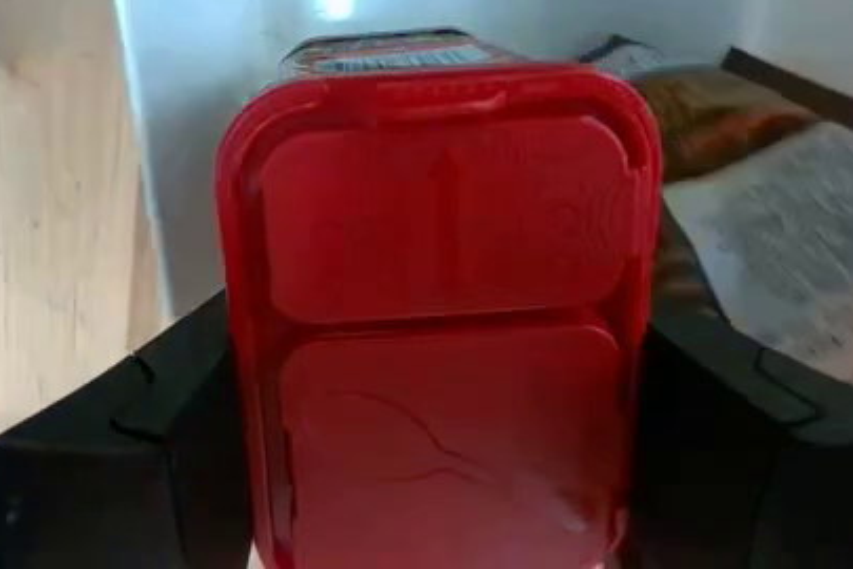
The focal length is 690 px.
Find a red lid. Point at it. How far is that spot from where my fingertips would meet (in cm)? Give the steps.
Where the fingertips would meet: at (439, 303), depth ≈ 10.9 cm
Red lid: at (255, 336), depth ≈ 7.1 cm
Forward = object depth - fingertip depth = 7.1 - 10.9 = -3.8 cm
Right of the fingertips ≈ -2.3 cm
Down from the fingertips ≈ -0.3 cm
Total distance = √(forward² + right² + down²) = √((-3.8)² + (-2.3)² + (-0.3)²) = 4.5 cm
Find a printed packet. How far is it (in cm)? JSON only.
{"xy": [843, 251], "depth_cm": 10.0}
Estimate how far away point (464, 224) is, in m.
0.07
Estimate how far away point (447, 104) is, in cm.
6.7
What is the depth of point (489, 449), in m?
0.07
